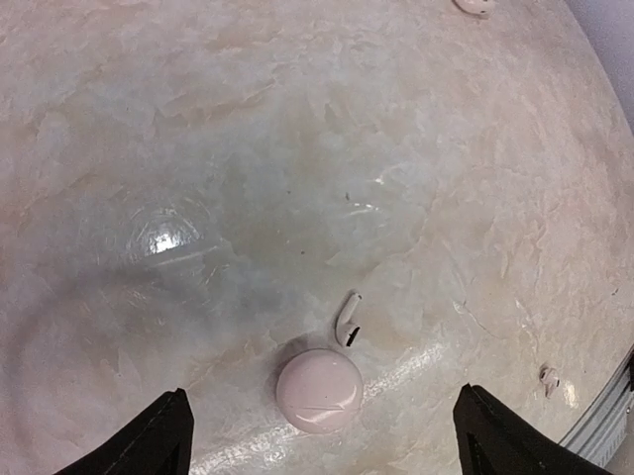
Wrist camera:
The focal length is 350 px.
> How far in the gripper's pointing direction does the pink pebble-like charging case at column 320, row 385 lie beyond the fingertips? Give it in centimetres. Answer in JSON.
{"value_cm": 6.5}
